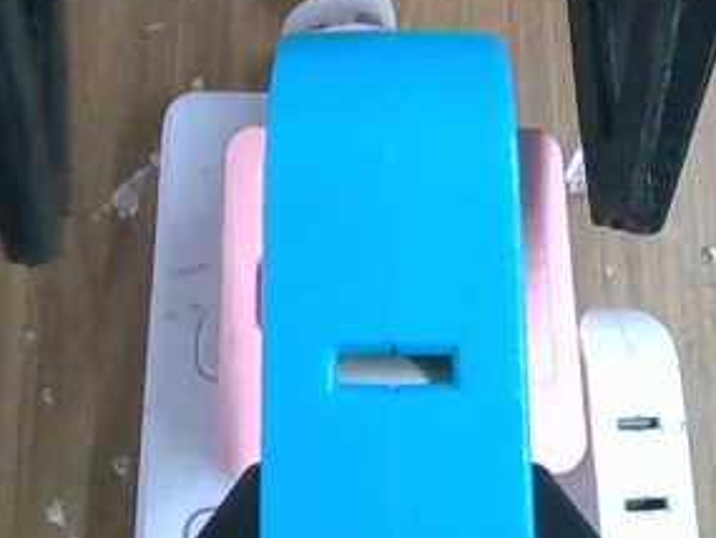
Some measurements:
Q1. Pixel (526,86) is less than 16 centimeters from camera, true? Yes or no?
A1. no

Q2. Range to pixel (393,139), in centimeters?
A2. 6.3 centimeters

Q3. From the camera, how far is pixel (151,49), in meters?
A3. 0.268 meters

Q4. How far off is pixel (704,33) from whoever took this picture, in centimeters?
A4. 12.6 centimeters

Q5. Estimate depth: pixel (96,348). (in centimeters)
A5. 24.9 centimeters

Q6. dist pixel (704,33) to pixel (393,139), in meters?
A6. 0.080 meters

